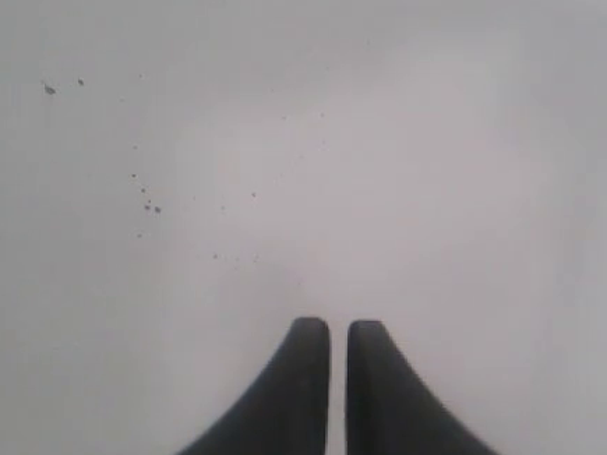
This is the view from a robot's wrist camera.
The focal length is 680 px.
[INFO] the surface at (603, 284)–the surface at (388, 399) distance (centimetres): 70.6
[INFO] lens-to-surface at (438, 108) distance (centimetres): 65.8
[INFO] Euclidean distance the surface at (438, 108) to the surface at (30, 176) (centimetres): 37.1
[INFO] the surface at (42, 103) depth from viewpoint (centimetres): 58.6
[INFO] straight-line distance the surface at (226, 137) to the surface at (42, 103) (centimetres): 15.2
